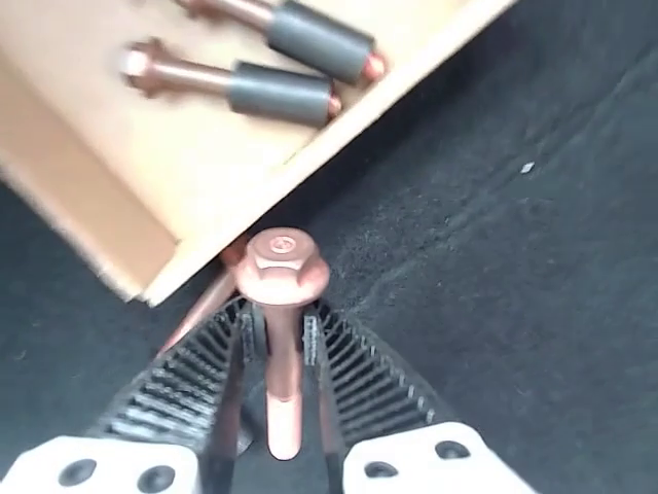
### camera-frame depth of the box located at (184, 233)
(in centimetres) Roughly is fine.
20cm.

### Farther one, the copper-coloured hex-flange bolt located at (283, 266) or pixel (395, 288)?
Pixel (395, 288).

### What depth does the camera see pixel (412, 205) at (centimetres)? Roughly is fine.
19cm.

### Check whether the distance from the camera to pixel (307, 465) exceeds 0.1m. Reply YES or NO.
YES.

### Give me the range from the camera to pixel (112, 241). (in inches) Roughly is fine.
6in.

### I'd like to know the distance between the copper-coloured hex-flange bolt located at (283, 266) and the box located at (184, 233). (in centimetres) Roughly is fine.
10cm.

